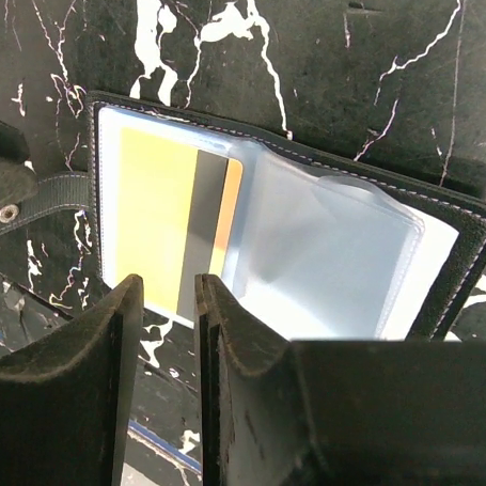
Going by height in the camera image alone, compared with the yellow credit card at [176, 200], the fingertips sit lower.
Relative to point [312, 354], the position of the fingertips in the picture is higher.
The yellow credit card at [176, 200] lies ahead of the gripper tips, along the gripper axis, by 3.9 centimetres.
